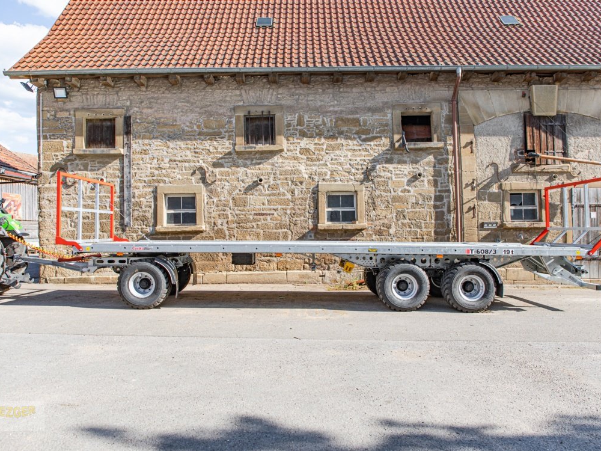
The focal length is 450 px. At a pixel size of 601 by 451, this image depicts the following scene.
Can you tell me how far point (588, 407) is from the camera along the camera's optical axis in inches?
133

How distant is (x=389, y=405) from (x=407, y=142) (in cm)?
818

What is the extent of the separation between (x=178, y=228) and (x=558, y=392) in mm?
8602

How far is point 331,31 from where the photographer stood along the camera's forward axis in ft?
38.4

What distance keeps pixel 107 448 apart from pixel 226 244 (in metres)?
4.77

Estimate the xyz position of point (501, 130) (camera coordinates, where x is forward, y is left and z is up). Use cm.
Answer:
(1066, -481, 228)

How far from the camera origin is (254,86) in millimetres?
10685

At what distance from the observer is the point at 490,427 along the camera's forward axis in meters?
3.03

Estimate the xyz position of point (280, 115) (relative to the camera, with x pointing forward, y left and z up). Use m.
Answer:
(10.64, 0.48, 2.63)

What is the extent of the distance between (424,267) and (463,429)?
4521mm

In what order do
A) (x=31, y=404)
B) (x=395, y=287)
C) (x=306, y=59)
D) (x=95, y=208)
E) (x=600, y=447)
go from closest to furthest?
1. (x=600, y=447)
2. (x=31, y=404)
3. (x=395, y=287)
4. (x=95, y=208)
5. (x=306, y=59)

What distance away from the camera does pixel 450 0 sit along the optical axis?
42.3 ft

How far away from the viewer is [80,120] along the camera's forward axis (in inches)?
419

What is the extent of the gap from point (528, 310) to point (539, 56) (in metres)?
6.35

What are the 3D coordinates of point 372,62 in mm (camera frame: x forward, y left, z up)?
(10297, -1673, 3764)

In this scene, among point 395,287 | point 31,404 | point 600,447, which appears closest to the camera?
point 600,447

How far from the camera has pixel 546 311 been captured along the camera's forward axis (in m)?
7.25

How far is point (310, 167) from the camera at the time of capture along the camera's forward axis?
10.7 meters

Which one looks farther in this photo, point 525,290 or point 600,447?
point 525,290

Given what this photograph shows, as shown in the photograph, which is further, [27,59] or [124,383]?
[27,59]

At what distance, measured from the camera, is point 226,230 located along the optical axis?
34.9 ft

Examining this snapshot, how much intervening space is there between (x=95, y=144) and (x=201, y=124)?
2.64 m

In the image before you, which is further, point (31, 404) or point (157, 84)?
point (157, 84)
